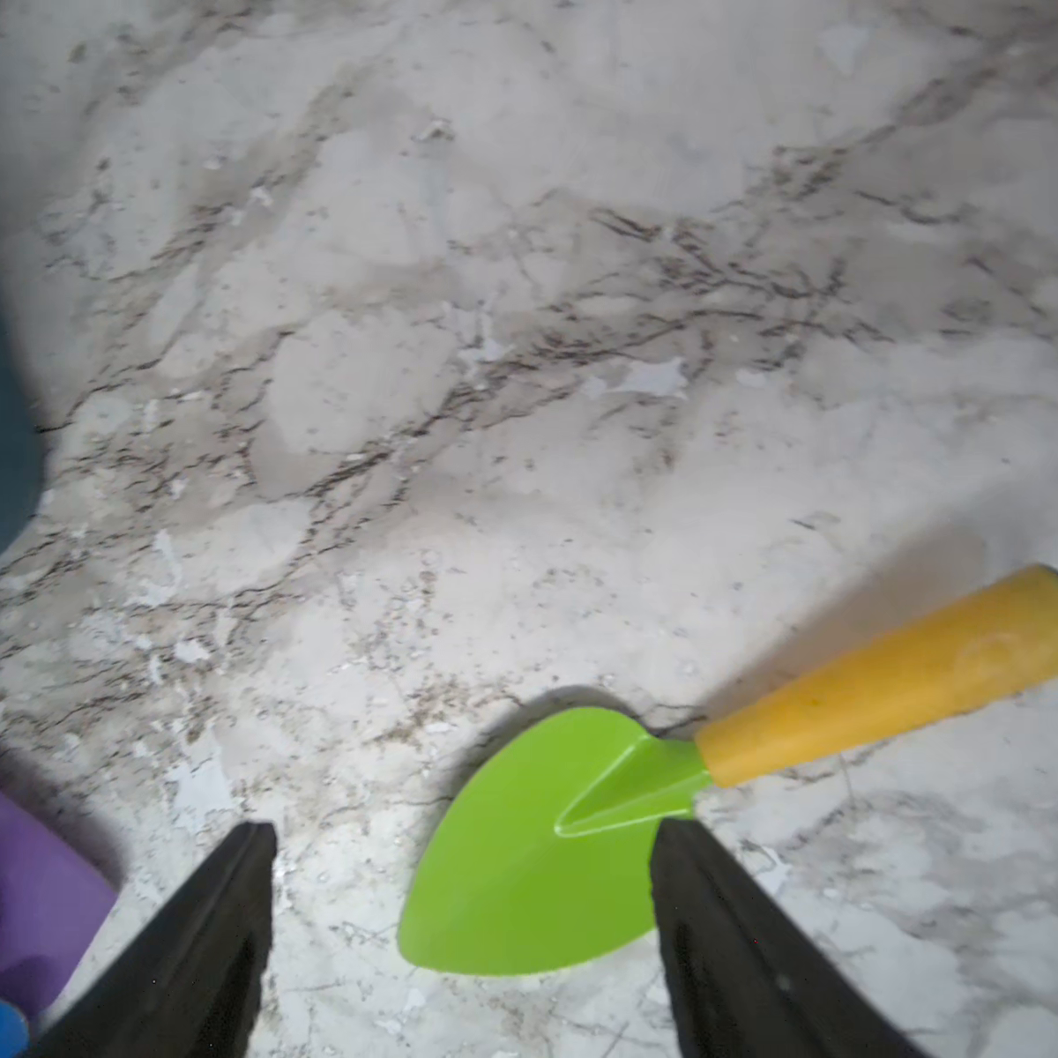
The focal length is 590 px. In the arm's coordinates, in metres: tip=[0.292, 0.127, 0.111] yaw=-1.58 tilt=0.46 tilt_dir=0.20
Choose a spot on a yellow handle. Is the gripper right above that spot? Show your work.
Yellow handle: at (1024, 629)
Spot straight below the gripper: (484, 681)
Error right in the picture ≈ 0.139 m
Error up in the picture ≈ 0.026 m
Picture right, in the arm's axes = (cos(yaw), sin(yaw)) = (cos(-1.58), sin(-1.58)) = (-0.009, -1.000)
Picture up, in the arm's axes = (-sin(yaw), cos(yaw)) = (1.000, -0.009)
Move = error right × picture right + error up × picture up = 0.139 × (-0.009, -1.000) + 0.026 × (1.000, -0.009) = (0.025, -0.139) m
New position = tip + move = (0.292, 0.127) + (0.025, -0.139) = (0.317, -0.012) m
Distance to move = √(0.025² + (-0.139)²) = 0.141 m
Lined up (within 0.02 m)? 0.141 ≥ 0.02, so no
